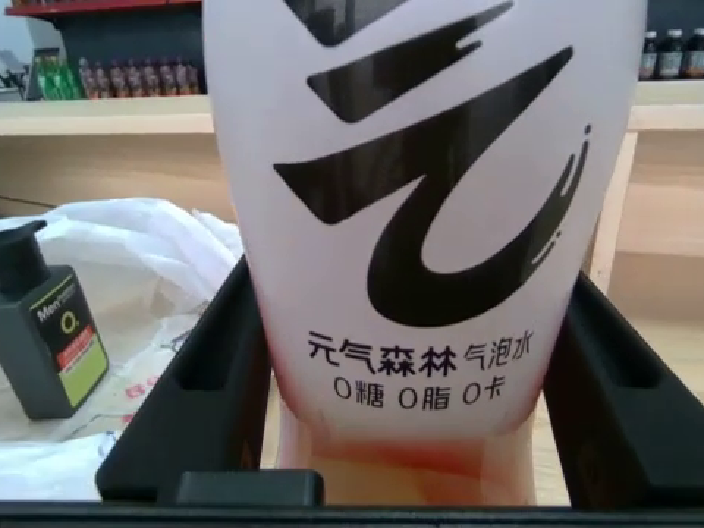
Question: So how far is the spot at pixel (662,43) from the spot at pixel (181,393)? Give it in centimeters. Tell me briefly.
Answer: About 194.4cm.

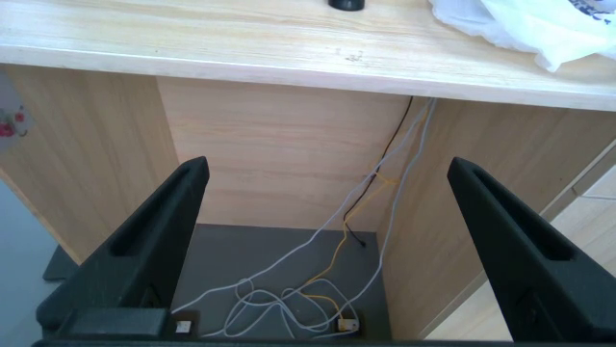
Question: So how far is the spot at pixel (30,145) from the spot at pixel (137,83)? Give it in centimeters. Tell me briefly.
Answer: About 31.1cm.

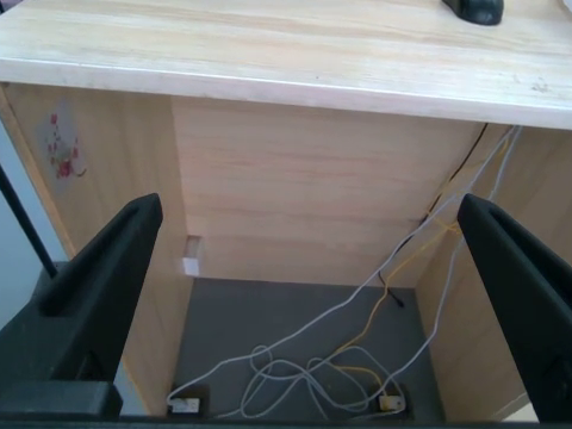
Question: So how far is the spot at pixel (182,32) from the spot at pixel (554,298)? Give it in centimeters. Tell me briefly.
Answer: About 34.9cm.

